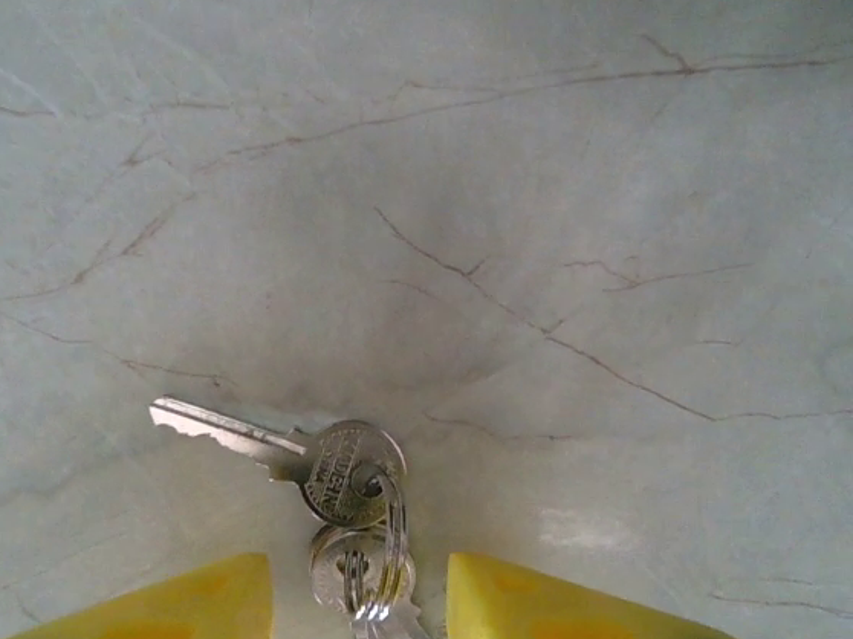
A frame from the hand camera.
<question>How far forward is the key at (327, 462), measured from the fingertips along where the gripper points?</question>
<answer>~0.8 centimetres</answer>
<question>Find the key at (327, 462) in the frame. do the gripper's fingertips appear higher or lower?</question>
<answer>lower</answer>
